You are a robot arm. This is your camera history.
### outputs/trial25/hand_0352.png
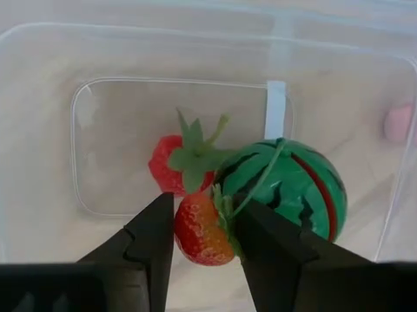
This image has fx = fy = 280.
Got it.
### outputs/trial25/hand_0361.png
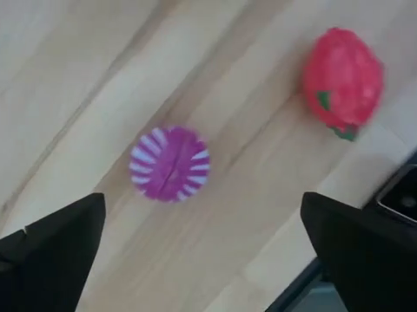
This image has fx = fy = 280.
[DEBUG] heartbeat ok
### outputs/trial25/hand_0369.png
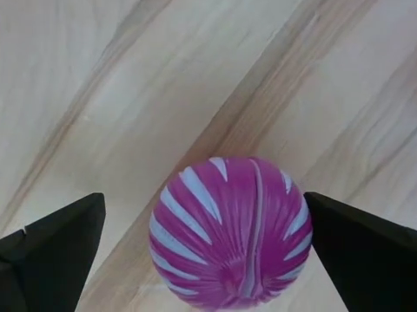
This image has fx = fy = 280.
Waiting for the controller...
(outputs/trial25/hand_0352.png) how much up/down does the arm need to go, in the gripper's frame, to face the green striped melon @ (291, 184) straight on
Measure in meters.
up by 0.007 meters
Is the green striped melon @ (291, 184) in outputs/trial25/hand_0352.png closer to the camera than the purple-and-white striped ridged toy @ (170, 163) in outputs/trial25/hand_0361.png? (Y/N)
Y
